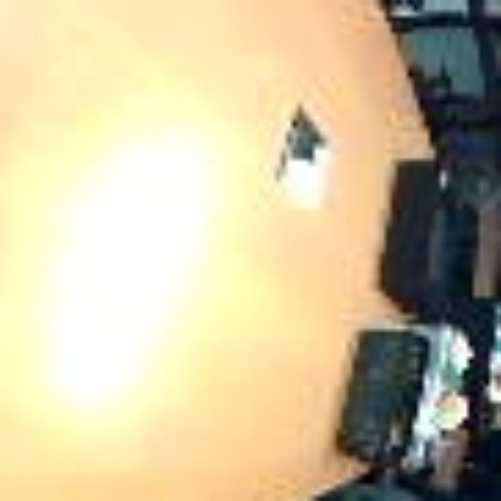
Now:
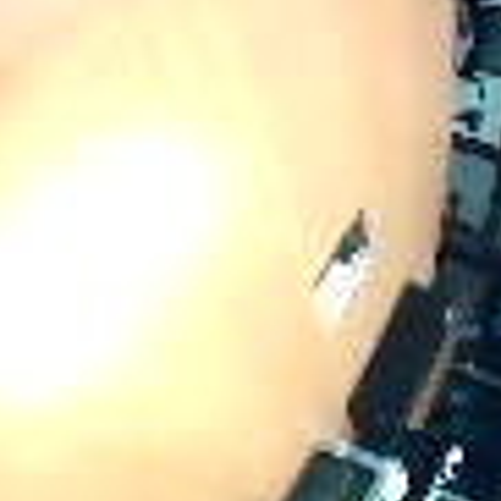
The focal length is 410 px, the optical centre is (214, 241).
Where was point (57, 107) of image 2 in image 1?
[22, 117]
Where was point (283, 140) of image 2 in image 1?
[191, 81]
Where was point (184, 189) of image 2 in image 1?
[124, 139]
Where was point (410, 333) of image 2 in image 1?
[416, 207]
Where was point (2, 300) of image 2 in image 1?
[31, 235]
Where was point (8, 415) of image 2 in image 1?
[58, 312]
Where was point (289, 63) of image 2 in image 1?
[171, 28]
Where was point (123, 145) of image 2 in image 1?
[70, 125]
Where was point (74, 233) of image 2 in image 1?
[60, 186]
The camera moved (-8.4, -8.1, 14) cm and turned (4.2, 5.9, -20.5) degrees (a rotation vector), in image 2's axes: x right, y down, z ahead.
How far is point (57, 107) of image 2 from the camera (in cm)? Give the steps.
Same point in image 1: (22, 117)
Lens distortion: too large to triangulate
Depth by eye ≈ 21.4 cm
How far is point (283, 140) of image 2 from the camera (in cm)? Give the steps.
Same point in image 1: (191, 81)
Lens distortion: too large to triangulate
Depth by eye ≈ 40.3 cm
